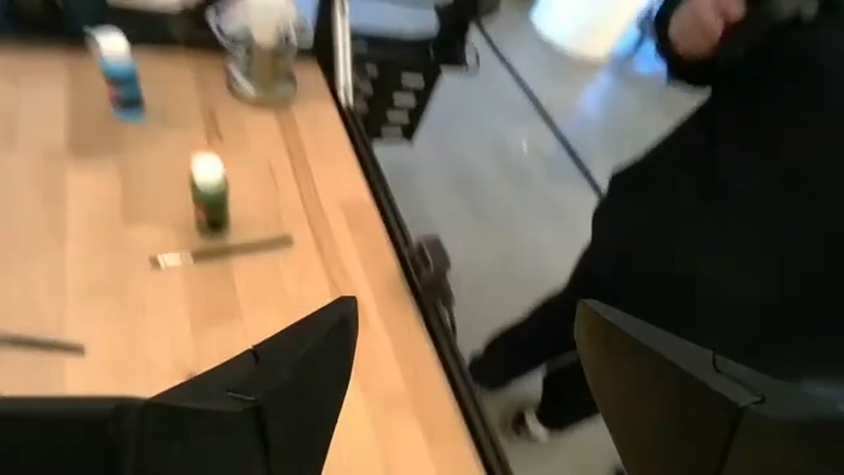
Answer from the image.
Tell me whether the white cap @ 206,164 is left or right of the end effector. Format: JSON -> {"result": "left"}
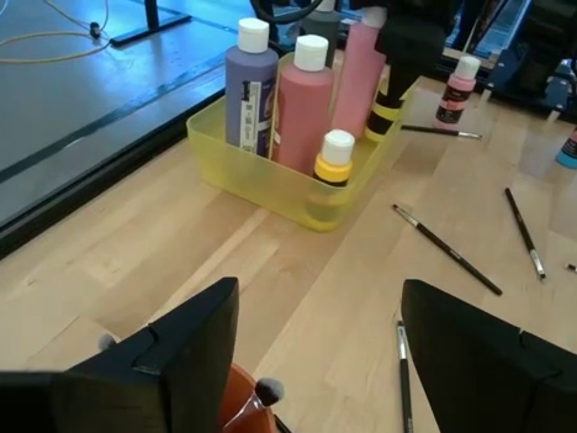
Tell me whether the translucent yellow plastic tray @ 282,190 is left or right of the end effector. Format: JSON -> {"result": "left"}
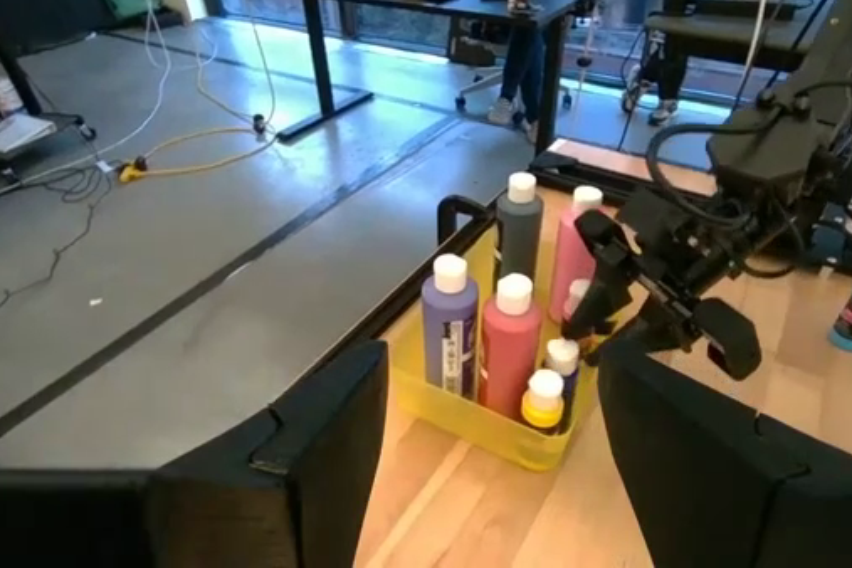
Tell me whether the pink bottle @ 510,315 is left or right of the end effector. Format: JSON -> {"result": "right"}
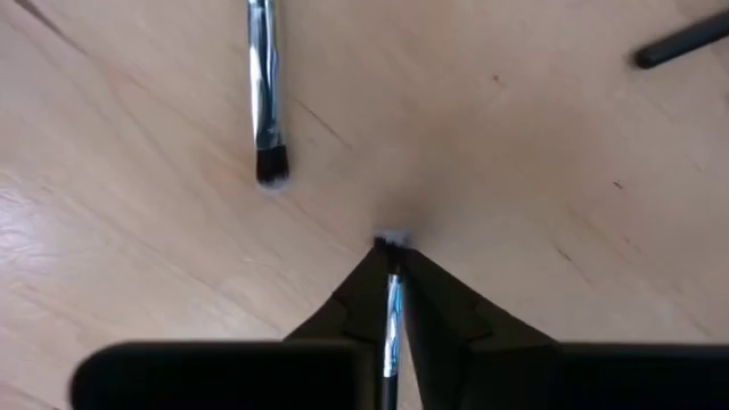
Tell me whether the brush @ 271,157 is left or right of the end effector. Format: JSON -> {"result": "left"}
